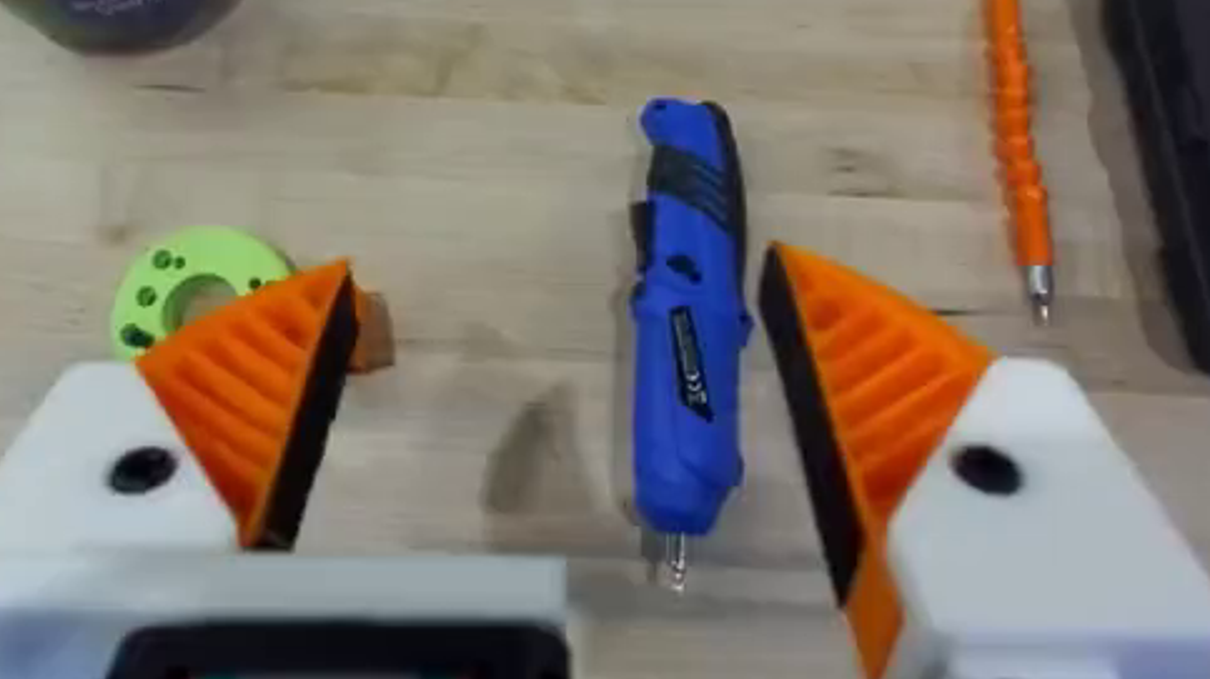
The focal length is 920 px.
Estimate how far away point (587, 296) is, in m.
0.456
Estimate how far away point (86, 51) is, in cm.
50.7
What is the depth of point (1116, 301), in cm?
44.6
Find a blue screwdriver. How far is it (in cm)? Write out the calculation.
Location: (690, 219)
Endpoints: (684, 100), (696, 534)
Span in the image = √((696 - 684)² + (534 - 100)²) = 434 px
Actual span ≈ 20.0 cm
Depth = focal length · actual span / span in the image = 920 · 20.0 / 434 = 42.4 cm
